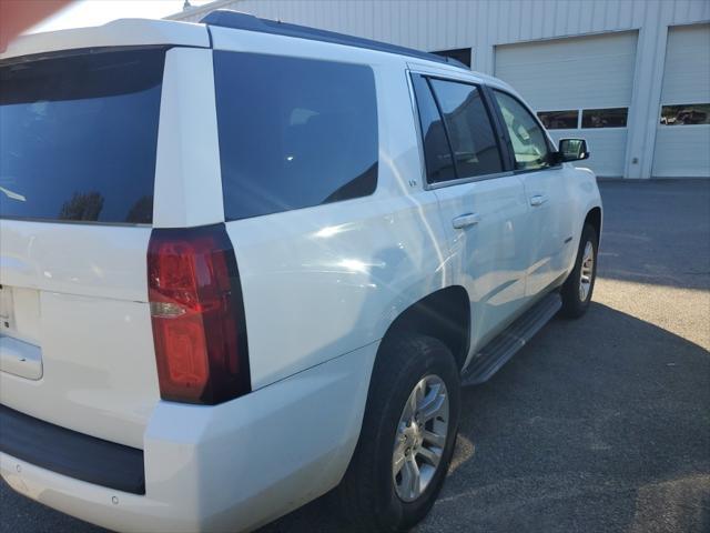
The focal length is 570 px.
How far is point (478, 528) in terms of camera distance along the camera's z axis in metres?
2.47

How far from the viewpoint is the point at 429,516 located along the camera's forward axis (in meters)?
2.58

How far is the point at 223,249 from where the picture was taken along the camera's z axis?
160cm

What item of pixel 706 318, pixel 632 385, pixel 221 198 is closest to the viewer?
pixel 221 198

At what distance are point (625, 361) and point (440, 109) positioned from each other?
8.17 ft

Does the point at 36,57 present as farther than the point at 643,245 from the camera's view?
No

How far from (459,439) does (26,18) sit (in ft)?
11.4

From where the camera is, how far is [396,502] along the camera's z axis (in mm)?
2330

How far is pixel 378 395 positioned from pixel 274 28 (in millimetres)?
1419

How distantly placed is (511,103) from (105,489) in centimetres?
338

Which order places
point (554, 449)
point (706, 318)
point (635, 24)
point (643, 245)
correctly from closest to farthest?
1. point (554, 449)
2. point (706, 318)
3. point (643, 245)
4. point (635, 24)

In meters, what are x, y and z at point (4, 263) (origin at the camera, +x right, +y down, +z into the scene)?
(-1.18, -0.01, 1.92)

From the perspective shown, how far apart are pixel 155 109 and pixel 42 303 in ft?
2.44

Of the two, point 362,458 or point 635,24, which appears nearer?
point 362,458

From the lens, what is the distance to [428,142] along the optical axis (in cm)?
264

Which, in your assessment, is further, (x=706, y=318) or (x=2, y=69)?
(x=706, y=318)

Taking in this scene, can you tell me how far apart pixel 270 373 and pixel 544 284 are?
278cm

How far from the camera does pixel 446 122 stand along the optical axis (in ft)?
9.43

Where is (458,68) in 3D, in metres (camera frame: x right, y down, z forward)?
(0.61, -1.16, 3.34)

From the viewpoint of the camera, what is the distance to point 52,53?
72.4 inches

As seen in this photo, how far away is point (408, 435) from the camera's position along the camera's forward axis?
243 cm

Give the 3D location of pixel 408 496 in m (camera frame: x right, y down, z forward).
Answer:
(0.23, 0.99, 2.45)

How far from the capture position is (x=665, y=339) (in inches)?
179
